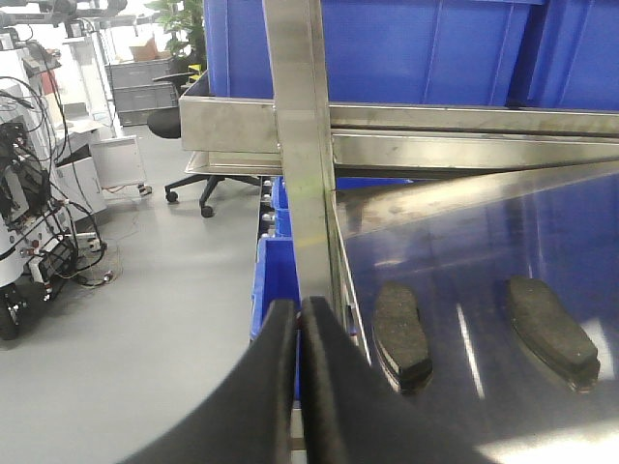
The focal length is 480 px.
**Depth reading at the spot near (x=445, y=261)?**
17.2 inches

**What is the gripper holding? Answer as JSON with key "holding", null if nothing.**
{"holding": null}

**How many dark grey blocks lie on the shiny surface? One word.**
Two

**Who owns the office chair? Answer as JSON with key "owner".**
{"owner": "can't tell from the photo"}

